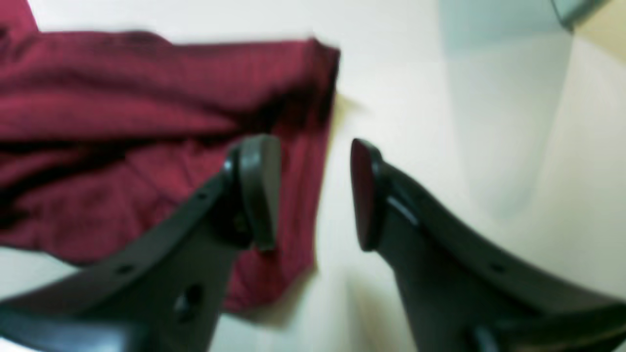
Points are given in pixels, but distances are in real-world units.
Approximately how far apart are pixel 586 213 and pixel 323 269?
0.260m

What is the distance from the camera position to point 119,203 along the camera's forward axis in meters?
0.175

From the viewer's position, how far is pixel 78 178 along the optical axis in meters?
0.175

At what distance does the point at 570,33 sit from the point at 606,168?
16.7 cm

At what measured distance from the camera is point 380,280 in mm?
199

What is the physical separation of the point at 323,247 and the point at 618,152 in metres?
0.336

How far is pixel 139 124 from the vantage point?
0.185 m

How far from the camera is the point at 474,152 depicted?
0.795 ft

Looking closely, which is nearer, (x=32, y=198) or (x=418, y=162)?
(x=32, y=198)

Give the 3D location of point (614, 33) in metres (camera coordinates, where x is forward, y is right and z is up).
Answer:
(0.325, 0.377, 0.178)

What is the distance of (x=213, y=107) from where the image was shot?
0.197 m

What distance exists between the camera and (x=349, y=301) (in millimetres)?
191

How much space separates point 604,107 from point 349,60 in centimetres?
29.4

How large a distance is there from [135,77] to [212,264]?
173 mm

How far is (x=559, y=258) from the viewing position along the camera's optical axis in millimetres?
232

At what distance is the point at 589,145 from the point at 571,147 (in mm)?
26

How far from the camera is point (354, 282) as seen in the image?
19.4 cm

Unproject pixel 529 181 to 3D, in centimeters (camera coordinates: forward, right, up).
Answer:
(24.7, 20.0, -0.5)

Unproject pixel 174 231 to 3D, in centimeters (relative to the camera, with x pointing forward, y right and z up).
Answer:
(6.7, -3.5, -1.4)

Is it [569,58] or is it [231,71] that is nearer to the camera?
[231,71]

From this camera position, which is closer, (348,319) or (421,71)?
(348,319)
